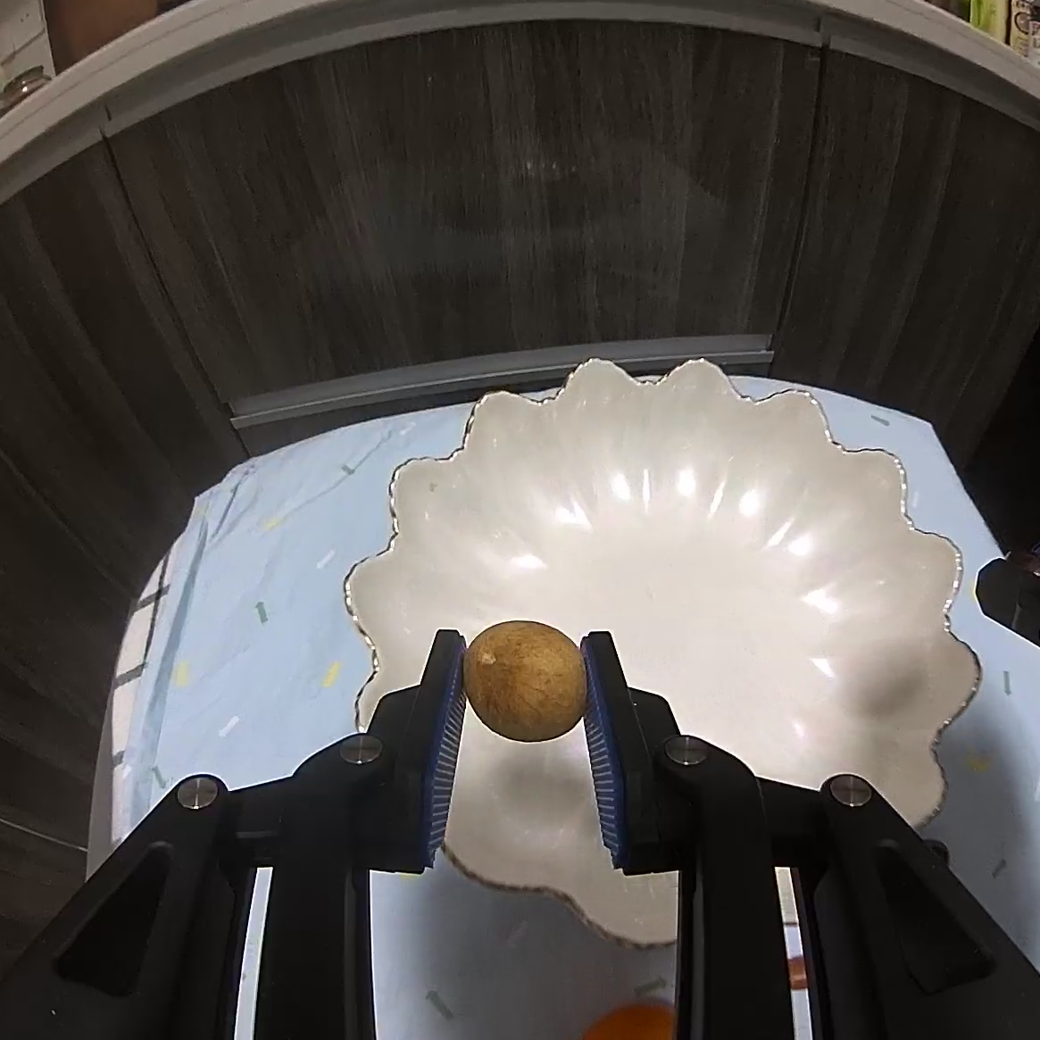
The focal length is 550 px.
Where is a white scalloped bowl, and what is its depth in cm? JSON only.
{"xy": [672, 545], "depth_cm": 30.3}
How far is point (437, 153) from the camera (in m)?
0.35
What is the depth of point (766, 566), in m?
0.29
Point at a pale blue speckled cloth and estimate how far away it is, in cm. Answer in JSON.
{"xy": [244, 644], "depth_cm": 28.1}
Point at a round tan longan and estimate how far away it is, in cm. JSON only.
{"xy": [522, 681], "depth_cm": 10.4}
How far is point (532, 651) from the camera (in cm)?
10.8
